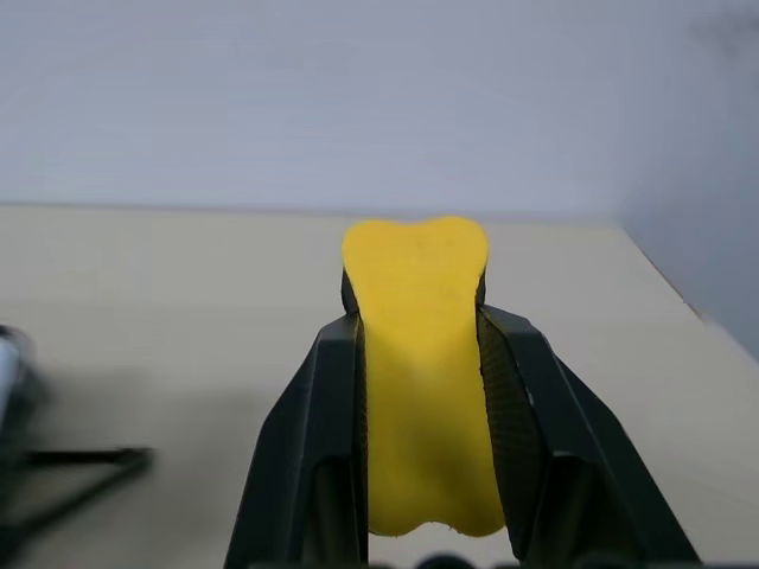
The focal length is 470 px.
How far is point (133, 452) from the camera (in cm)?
26.1
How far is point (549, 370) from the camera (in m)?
0.069
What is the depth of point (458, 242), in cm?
10.3
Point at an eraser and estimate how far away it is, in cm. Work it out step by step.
Position in the image: (423, 379)
Edges: (414, 223), (431, 522)
Apparent size = sqrt((431 - 414)^2 + (522 - 223)^2) = 299 px
Real size ≈ 6.0 cm
Distance from the camera = focal length * real size / apparent size = 470 * 6.0 / 299 = 9.4 cm
